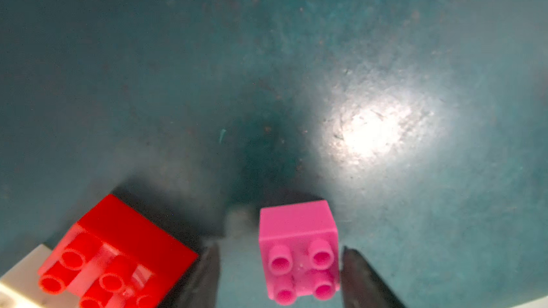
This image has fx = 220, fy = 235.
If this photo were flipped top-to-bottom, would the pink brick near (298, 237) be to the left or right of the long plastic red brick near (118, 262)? Right
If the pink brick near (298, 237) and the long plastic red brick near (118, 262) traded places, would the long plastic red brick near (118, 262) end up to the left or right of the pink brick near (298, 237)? Right
